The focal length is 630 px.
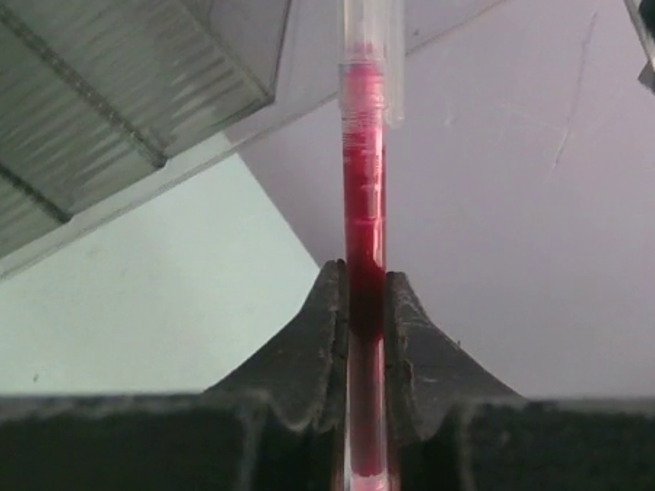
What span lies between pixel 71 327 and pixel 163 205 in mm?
124

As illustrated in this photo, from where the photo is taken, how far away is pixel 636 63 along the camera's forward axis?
0.50 metres

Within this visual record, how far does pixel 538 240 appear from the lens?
0.61 m

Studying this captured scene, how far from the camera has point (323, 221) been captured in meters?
0.60

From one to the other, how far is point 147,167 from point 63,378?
0.12 meters

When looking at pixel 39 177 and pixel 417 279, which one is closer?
pixel 39 177

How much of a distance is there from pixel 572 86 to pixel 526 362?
1.031 feet

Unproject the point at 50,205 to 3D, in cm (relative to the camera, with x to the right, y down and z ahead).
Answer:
(-10.5, -1.6, 24.6)

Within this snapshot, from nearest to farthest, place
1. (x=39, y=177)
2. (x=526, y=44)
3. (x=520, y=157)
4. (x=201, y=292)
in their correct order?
(x=39, y=177) → (x=201, y=292) → (x=526, y=44) → (x=520, y=157)

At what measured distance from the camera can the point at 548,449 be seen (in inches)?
1.27

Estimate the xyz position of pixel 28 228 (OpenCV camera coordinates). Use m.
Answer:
(-0.117, -0.007, 0.254)

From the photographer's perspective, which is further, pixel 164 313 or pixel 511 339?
pixel 511 339

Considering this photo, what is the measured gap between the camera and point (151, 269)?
37.8 centimetres

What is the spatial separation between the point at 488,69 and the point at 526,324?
283mm

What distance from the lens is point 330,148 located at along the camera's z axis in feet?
1.88

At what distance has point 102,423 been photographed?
35mm

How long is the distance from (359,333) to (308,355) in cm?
1.2

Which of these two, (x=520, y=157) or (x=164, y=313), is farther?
(x=520, y=157)

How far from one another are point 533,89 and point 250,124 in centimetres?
38.2

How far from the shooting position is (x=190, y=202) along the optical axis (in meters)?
0.45

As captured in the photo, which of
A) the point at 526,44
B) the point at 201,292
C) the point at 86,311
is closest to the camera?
the point at 86,311

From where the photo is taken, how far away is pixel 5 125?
22.5cm

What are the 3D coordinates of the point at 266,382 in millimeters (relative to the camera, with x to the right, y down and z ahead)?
(-8, 18, 84)
